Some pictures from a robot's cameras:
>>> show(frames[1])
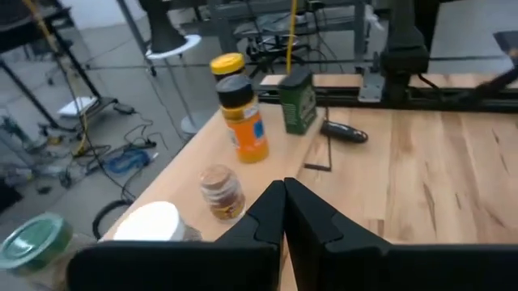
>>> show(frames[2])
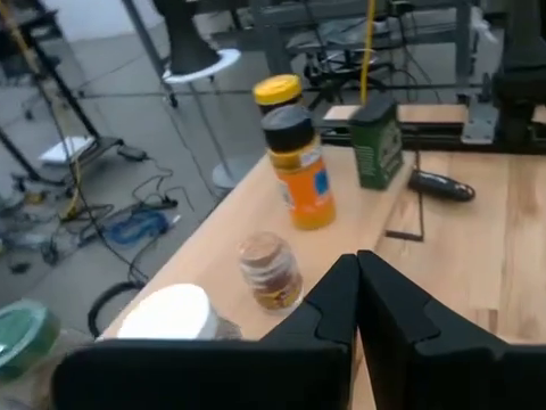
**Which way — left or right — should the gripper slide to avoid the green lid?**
right

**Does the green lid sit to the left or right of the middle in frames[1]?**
left

